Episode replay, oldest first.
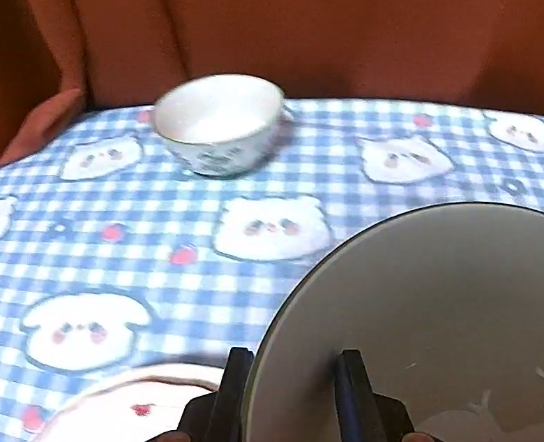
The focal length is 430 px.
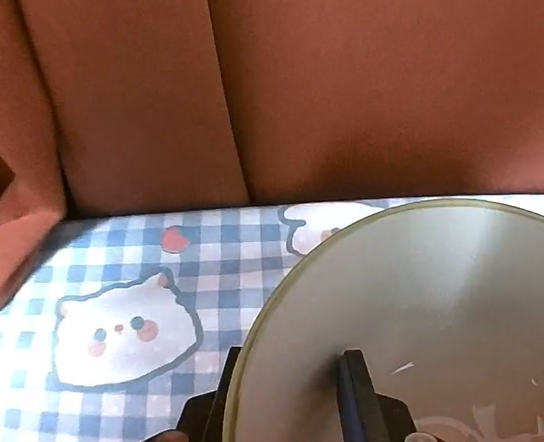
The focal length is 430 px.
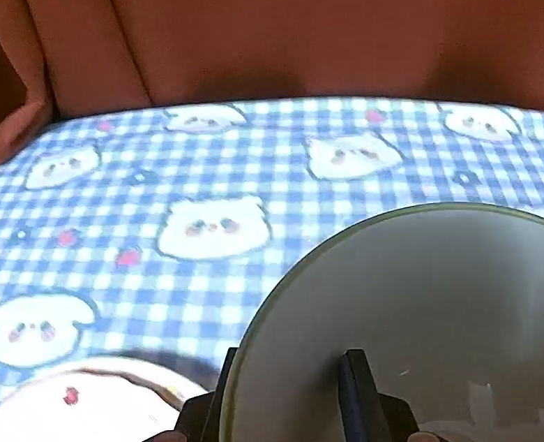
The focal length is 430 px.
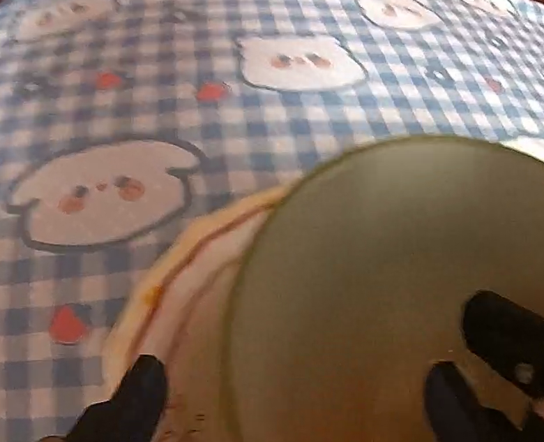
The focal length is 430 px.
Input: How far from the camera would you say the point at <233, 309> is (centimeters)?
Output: 8 cm
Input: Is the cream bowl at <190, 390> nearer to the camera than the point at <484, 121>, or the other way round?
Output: the cream bowl at <190, 390>
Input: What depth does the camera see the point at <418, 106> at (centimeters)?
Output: 32 cm
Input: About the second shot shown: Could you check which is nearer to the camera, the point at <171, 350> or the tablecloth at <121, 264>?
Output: the point at <171, 350>
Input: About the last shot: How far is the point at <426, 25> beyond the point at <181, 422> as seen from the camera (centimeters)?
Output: 26 cm
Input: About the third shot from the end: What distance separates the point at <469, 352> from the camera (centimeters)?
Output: 12 cm
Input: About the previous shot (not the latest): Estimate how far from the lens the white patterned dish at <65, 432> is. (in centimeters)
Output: 22 cm
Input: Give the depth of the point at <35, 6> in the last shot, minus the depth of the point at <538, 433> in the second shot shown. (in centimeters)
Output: 24 cm
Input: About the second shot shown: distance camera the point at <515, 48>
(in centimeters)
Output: 23 cm
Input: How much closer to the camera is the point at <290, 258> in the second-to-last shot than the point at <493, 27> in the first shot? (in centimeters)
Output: 6 cm
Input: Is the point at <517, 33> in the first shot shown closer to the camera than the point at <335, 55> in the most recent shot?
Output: no
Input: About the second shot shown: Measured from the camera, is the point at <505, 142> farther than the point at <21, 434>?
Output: yes
